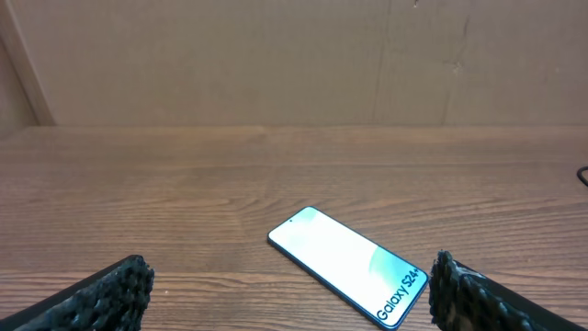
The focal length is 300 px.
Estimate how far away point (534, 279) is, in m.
0.291
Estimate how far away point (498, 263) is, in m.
0.307
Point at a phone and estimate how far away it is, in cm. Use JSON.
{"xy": [378, 283], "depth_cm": 27.9}
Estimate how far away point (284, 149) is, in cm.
53.1
